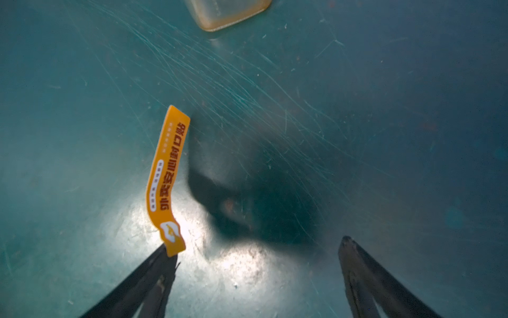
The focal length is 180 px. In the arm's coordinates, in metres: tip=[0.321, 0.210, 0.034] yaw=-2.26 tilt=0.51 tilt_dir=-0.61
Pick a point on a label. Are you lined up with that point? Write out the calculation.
Label: pixel (167, 181)
Where the gripper would land: (256, 234)
Gap right in the picture: about -0.052 m
Gap up in the picture: about 0.033 m
Picture right, in the arm's axes = (cos(yaw), sin(yaw)) = (cos(-2.26), sin(-2.26)) = (-0.636, -0.772)
Picture up, in the arm's axes = (-sin(yaw), cos(yaw)) = (0.772, -0.636)
Move = gap right * picture right + gap up * picture up = -0.052 * (-0.636, -0.772) + 0.033 * (0.772, -0.636) = (0.059, 0.019) m
Target = tip + move = (0.321, 0.210) + (0.059, 0.019) = (0.380, 0.229) m
Distance to move = sqrt(0.059^2 + 0.019^2) = 0.062 m
Lined up (within 0.02 m)? 0.062 >= 0.02, so no
